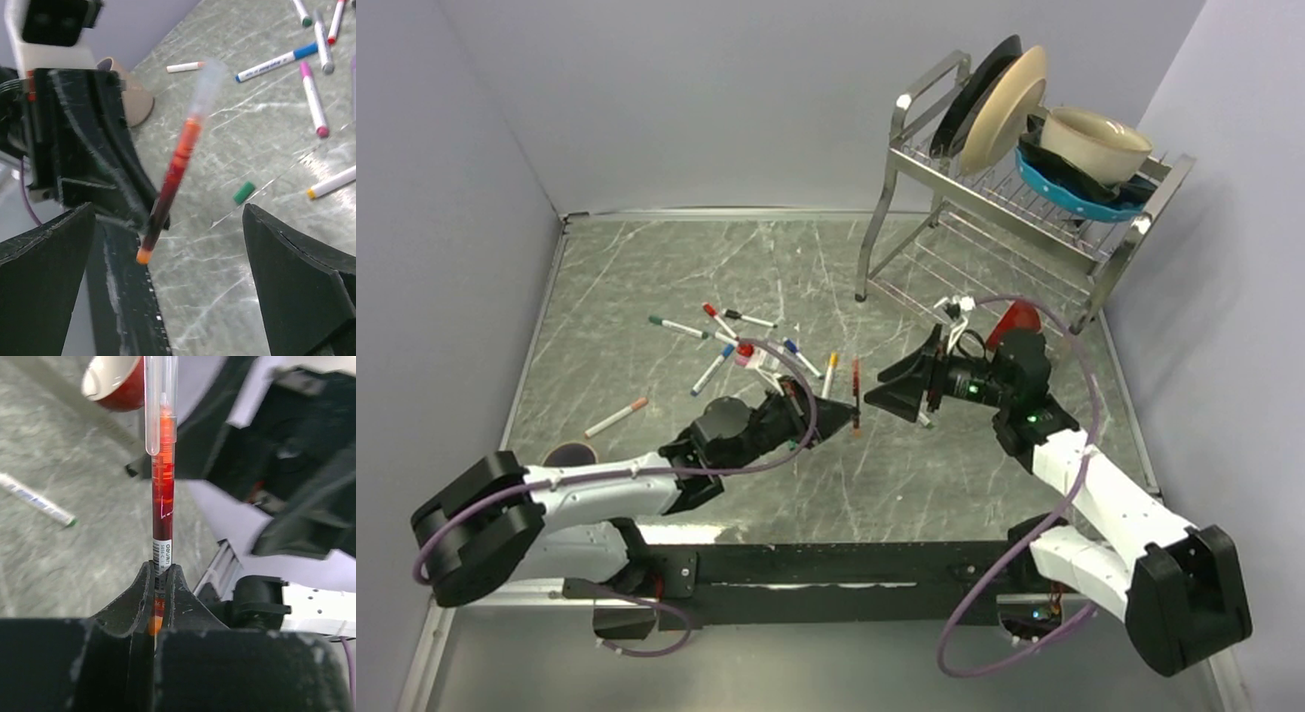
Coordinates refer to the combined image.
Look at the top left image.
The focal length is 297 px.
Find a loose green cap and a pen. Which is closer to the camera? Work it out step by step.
Loose green cap: at (244, 192), depth ≈ 37.2 cm
Pen: at (174, 171), depth ≈ 15.9 cm
Comparison: 15.9 < 37.2
Closer: pen
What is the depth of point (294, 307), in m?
0.084
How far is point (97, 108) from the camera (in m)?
0.210
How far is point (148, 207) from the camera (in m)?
0.188
